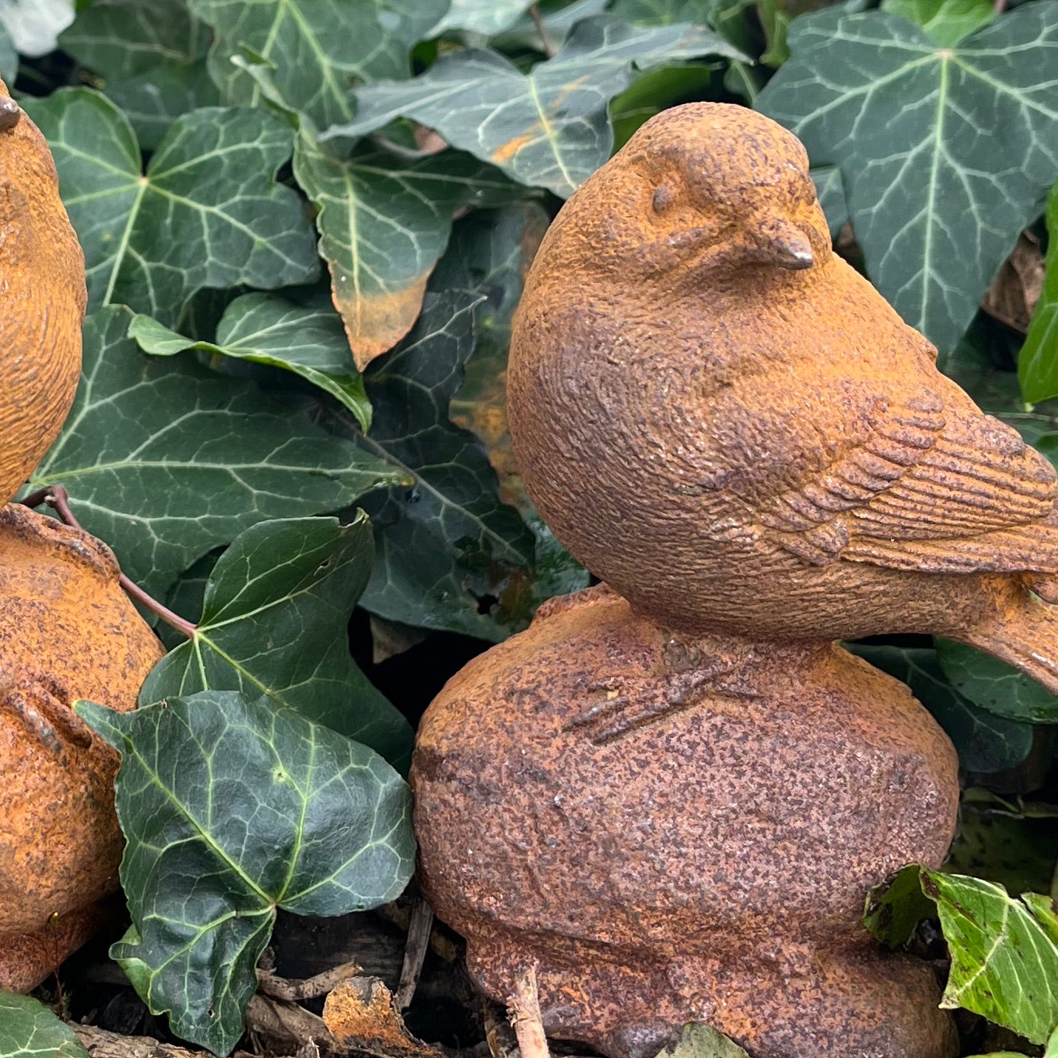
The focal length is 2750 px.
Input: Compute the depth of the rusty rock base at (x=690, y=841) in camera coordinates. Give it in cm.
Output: Looks like 35.2 centimetres.
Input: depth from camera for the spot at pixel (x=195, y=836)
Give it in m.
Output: Somewhere near 0.358 metres.
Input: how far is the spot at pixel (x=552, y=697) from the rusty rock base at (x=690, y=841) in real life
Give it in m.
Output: Roughly 0.026 metres.
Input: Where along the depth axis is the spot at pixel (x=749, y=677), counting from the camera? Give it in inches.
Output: The depth is 14.3 inches.
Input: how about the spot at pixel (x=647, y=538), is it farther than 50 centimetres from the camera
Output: Nope.
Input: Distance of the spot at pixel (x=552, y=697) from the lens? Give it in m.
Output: 0.364 metres.
